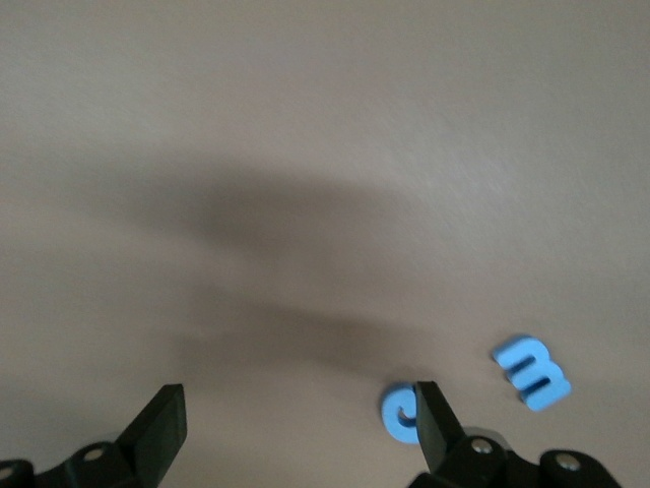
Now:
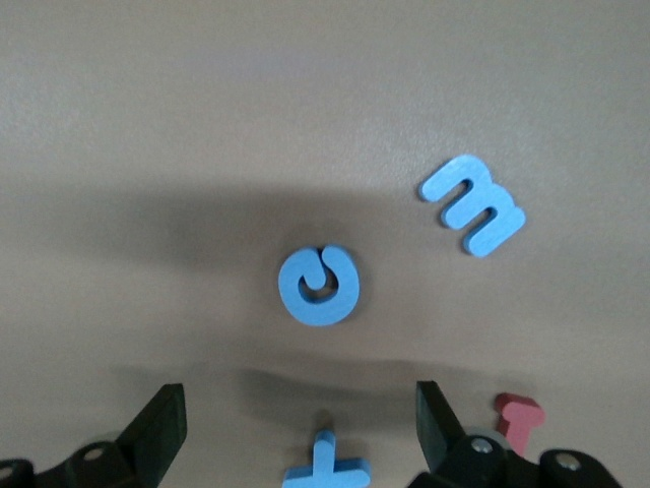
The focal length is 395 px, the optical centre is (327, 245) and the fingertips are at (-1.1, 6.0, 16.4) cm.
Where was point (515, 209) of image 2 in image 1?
[564, 381]
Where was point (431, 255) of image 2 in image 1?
[496, 401]
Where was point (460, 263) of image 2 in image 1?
[518, 411]
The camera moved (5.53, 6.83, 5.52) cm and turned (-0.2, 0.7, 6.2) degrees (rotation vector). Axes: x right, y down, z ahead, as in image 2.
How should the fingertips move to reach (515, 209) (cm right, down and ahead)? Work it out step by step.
In image 1: (564, 381)
Lens distortion: small
Without the rotation = (564, 381) rotated by (0.2, -0.7, -6.2) degrees = (570, 353)
Parallax in y = 353 - 209 = 144 px
Pixels from centre = 353 - 245 = 108 px
Depth = (focal length * move down - pixels from centre * move ahead) / parallax = (395 * 6.83 - 108 * 5.52) / 144 = (2697.85 - 596.16) / 144 = 2101.69 / 144 = 14.6 cm
Right of the camera = (x - centre x) * depth / focal length = (515 - 327) * 14.6 / 395 = 6.9 cm
Down from the camera = (y - centre y) * depth / focal length = (209 - 245) * 14.6 / 395 = -1.3 cm
From the fingertips = (right, down, depth) - fingertips = (6.9, -1.3, 14.6) - (-1.1, 6.0, 16.4) = (8.0, -7.3, -1.8) cm
Would the fingertips close on that exact spot? no
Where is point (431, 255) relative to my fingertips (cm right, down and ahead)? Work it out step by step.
In image 1: (496, 401)
Lens distortion: small
Without the rotation = (496, 401) rotated by (0.2, -0.7, -6.2) degrees = (506, 380)
Parallax in y = 380 - 255 = 125 px
Pixels from centre = 380 - 245 = 135 px
Depth = (focal length * move down - pixels from centre * move ahead) / parallax = (395 * 6.83 - 135 * 5.52) / 125 = (2697.85 - 745.2) / 125 = 1952.65 / 125 = 15.6 cm
Right of the camera = (x - centre x) * depth / focal length = (431 - 327) * 15.6 / 395 = 4.1 cm
Down from the camera = (y - centre y) * depth / focal length = (255 - 245) * 15.6 / 395 = 0.4 cm
From the fingertips = (right, down, depth) - fingertips = (4.1, 0.4, 15.6) - (-1.1, 6.0, 16.4) = (5.2, -5.6, -0.8) cm
Would the fingertips close on that exact spot? no
